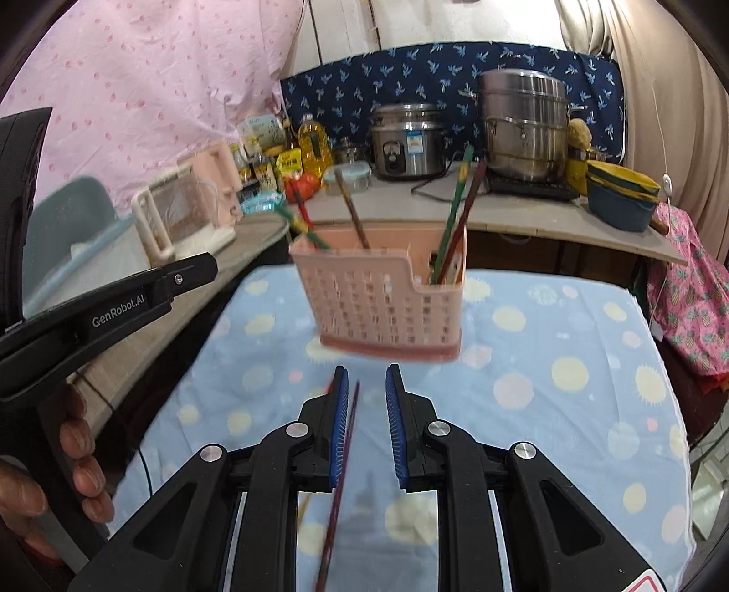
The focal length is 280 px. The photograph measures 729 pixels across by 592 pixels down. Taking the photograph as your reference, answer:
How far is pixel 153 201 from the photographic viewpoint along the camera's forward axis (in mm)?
462

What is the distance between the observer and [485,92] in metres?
0.55

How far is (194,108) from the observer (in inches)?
24.52

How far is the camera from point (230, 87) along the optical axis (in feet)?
2.42

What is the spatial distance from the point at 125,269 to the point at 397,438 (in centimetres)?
52.6

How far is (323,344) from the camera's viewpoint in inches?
14.96

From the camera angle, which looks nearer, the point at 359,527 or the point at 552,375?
the point at 359,527

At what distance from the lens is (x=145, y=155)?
20.81 inches

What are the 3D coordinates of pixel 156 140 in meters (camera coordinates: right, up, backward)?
(-0.615, 0.483, -0.544)

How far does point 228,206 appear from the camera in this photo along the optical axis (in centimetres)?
67.8

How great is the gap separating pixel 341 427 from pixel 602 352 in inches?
14.55

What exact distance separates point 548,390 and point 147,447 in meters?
0.51

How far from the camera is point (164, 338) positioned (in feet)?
1.18

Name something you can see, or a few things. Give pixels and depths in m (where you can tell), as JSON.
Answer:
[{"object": "blue dotted blanket", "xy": [569, 364], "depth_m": 0.274}, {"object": "rice cooker", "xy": [407, 142], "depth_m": 0.747}, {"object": "green-red chopstick", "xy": [300, 226]}]

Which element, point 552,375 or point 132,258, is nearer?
point 552,375

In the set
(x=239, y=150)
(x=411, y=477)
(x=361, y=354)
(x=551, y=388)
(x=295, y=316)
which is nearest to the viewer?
(x=411, y=477)

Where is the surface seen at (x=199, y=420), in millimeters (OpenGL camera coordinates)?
(-215, -148, -298)

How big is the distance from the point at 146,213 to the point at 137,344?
29.3cm
